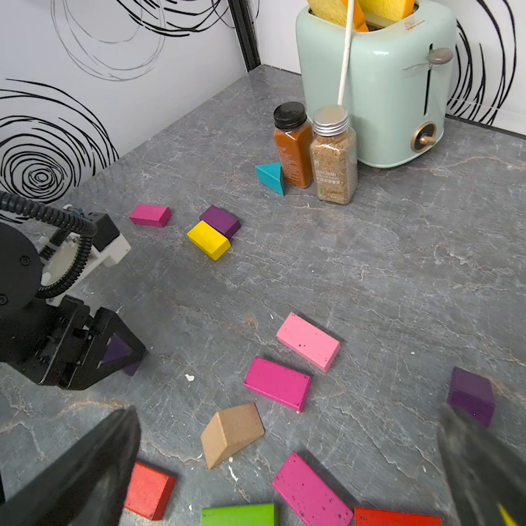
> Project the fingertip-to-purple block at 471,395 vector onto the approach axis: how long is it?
About 11.1 cm
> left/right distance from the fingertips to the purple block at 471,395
Right: 14.3 cm
